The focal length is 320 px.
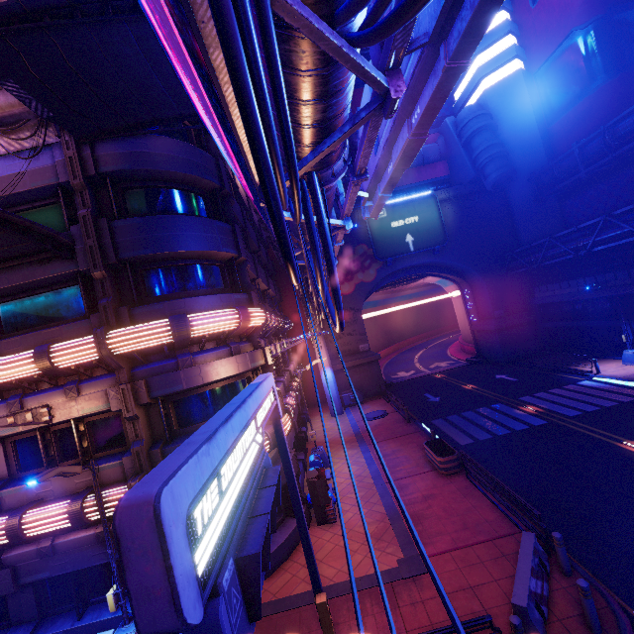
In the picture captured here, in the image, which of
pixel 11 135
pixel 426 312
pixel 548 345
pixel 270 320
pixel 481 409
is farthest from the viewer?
pixel 426 312

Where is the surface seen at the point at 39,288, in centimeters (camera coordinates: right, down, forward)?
(-959, -97, 1095)

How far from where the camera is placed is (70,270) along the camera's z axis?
1046cm

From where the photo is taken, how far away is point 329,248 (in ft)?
21.0

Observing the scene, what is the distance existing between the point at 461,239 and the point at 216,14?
3528cm

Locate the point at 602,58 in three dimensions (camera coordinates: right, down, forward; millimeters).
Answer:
(22145, -19995, 24562)

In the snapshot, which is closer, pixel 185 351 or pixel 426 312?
pixel 185 351

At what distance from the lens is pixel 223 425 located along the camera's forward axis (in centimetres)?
318

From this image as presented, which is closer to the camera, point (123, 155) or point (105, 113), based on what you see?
point (105, 113)

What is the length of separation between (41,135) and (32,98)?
99.7 inches

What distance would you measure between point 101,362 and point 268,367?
6087mm

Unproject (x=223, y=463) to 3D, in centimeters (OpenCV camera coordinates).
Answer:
(-89, 138, 300)

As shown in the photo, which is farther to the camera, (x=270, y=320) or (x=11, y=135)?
(x=270, y=320)

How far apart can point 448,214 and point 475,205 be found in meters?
2.67

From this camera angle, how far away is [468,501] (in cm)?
1232

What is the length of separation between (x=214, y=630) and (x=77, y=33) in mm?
10911

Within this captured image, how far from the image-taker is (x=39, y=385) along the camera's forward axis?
10.4m

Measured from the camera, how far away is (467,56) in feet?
11.9

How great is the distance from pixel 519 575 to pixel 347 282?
26613mm

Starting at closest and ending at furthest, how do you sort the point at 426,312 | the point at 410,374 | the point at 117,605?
the point at 117,605, the point at 410,374, the point at 426,312

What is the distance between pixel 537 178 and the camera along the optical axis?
30547 millimetres

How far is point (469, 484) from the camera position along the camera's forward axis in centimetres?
1337

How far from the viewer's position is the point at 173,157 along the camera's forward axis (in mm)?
11625
